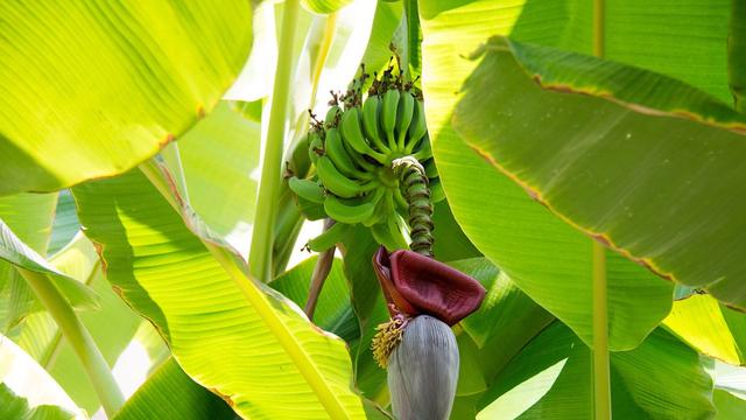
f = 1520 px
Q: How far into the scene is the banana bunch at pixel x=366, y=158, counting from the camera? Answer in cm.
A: About 330.3 centimeters
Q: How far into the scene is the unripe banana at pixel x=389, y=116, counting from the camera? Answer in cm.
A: About 326.3 centimeters
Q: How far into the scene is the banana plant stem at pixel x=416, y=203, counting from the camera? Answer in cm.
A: About 264.5 centimeters
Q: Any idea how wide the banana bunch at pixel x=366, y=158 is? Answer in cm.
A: About 31.1 centimeters
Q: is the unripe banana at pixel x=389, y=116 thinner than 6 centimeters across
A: Yes
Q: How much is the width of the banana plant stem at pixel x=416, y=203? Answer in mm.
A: About 39 millimeters
